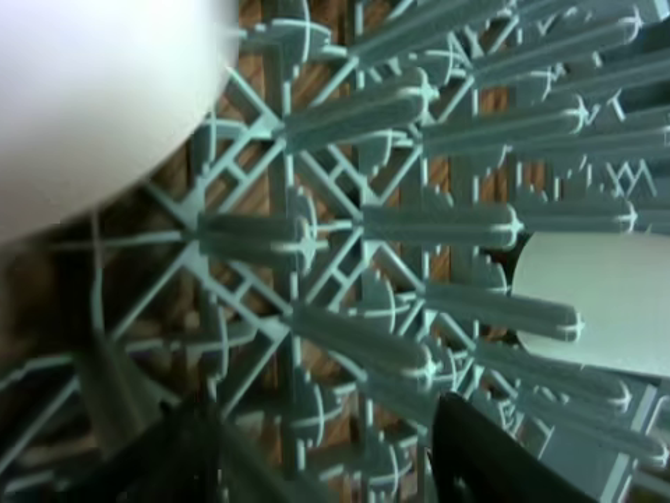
Query: From the wrist camera view, how far is the white cup near (x=642, y=306) from the fingertips? A rough figure will do.
Result: About 163 millimeters straight-line.
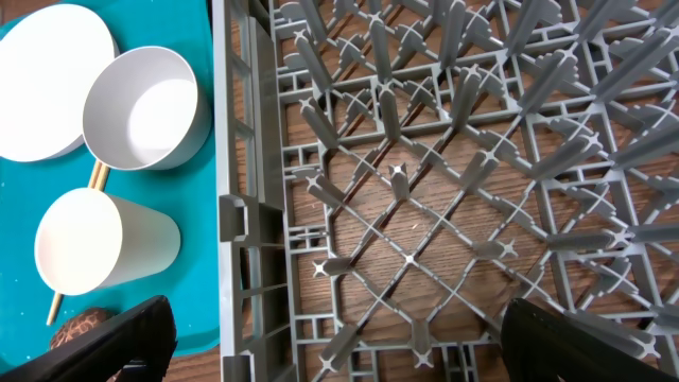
Query: From the wrist camera view, how far is the cup near (x=96, y=244) from the fingertips? A rough figure will do.
Result: About 234 millimeters straight-line.
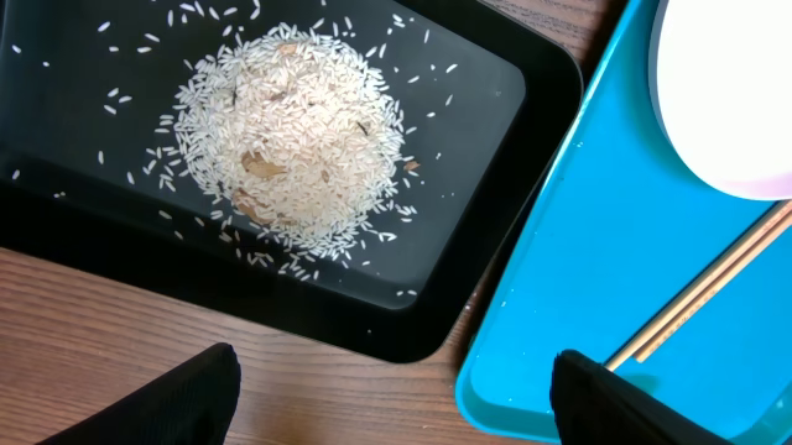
Query: From the wrist camera view, how far is the teal tray near (x=582, y=235) from the fingertips? A rough figure will do.
Result: About 203 millimeters straight-line.
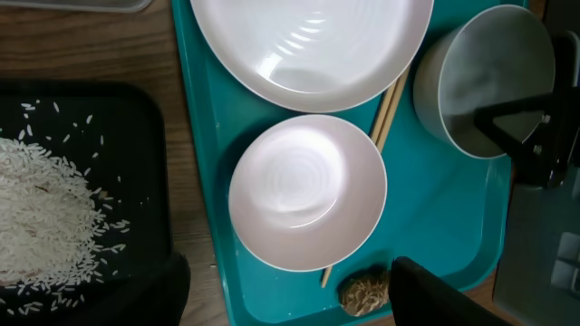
Query: From the wrist camera view, how far is the wide white plate near (x=313, y=45) from the fingertips? A rough figure will do.
Result: About 187 millimeters straight-line.
